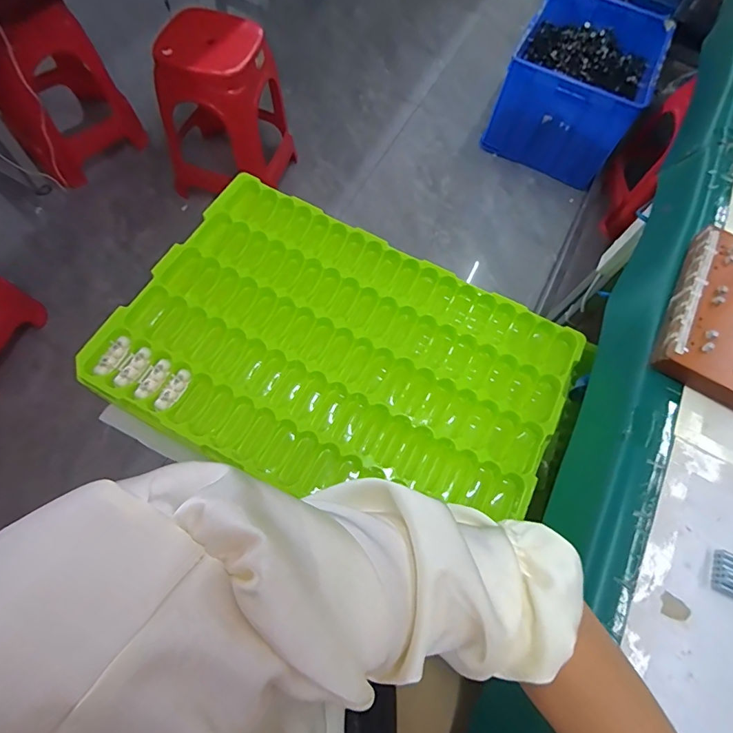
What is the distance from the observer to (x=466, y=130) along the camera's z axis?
1.883 meters

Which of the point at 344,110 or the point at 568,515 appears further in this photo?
the point at 344,110

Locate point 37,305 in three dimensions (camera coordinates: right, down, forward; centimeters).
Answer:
(-108.7, -20.1, 139.2)

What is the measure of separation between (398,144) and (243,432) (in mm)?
1696

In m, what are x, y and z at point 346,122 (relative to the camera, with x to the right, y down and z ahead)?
(-0.088, -1.082, 1.888)

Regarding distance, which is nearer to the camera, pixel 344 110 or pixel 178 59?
pixel 178 59

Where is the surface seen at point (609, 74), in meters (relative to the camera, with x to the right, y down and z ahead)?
(0.951, -1.146, 1.680)

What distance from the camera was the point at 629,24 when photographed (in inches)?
68.46

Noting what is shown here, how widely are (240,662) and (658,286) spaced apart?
0.655 meters

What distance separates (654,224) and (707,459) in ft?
1.314

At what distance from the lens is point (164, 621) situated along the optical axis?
0.146 meters

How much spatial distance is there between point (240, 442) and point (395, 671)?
37.1 cm

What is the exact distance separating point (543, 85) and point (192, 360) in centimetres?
167.6

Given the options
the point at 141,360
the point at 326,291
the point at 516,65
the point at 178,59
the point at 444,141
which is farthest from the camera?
the point at 444,141

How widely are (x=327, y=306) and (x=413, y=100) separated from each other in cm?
180.8

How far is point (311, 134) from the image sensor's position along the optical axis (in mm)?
1770

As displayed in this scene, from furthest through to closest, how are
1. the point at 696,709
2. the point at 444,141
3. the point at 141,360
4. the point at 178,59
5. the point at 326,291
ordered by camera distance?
the point at 444,141 → the point at 178,59 → the point at 326,291 → the point at 141,360 → the point at 696,709

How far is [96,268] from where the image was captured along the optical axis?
146.3cm

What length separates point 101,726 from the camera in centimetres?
13.3

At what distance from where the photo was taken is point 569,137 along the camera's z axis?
1631 mm

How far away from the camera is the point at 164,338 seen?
0.577 meters

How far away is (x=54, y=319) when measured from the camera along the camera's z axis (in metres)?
1.346

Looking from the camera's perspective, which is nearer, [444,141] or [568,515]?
[568,515]
